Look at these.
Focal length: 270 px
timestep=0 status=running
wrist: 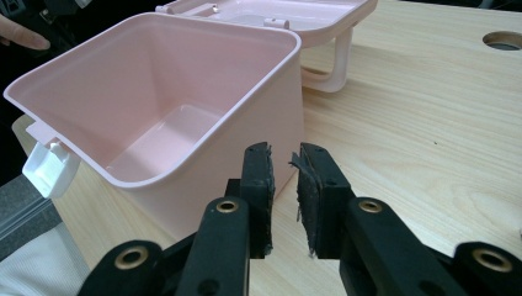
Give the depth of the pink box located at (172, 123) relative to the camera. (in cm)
~35.5 centimeters

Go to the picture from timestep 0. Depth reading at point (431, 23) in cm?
~40.5 centimeters

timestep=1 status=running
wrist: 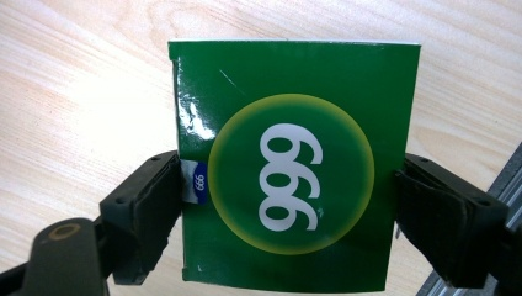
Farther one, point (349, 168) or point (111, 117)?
Point (111, 117)

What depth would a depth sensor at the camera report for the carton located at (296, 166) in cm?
~7.9 centimeters

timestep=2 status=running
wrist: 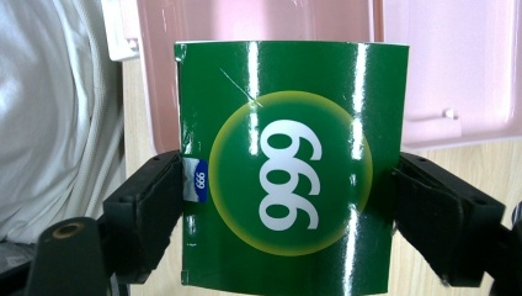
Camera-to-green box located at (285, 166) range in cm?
~8.2 centimeters

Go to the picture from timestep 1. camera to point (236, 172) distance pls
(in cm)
~8.1 centimeters

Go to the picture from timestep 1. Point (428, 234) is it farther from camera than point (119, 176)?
No

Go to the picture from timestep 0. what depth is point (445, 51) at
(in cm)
~35.5 centimeters

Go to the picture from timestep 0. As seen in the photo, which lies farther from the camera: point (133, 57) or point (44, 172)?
Point (133, 57)

